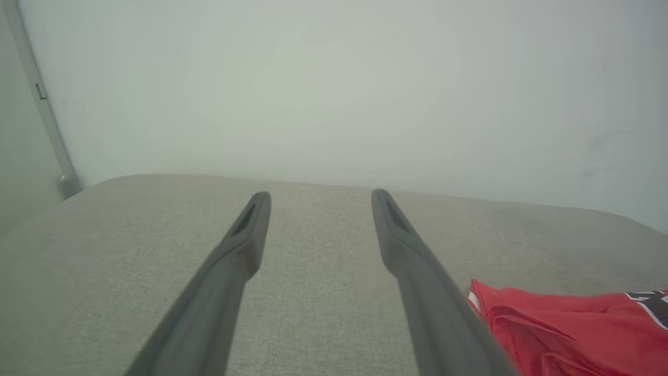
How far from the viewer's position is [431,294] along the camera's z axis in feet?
0.202

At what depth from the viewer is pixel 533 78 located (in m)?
0.577

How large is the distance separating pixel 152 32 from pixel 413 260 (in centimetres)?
70.3

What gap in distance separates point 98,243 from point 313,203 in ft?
0.906

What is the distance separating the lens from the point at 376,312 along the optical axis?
242 mm

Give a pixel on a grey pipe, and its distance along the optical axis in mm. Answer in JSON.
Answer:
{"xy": [49, 130], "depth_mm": 606}

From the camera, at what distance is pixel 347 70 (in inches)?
22.39

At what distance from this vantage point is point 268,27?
53.2cm

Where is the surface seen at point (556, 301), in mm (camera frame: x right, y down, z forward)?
(218, 121, 238)

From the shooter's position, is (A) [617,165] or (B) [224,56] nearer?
(B) [224,56]

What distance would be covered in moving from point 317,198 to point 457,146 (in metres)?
0.419

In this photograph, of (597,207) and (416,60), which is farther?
(597,207)

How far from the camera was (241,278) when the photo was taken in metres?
0.074

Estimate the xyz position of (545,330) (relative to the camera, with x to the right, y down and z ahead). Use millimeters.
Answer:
(175, 127, 201)

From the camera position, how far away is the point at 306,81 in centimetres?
57.6

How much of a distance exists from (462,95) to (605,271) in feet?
1.388

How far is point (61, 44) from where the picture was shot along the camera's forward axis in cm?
53.9

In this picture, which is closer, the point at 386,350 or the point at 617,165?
the point at 386,350
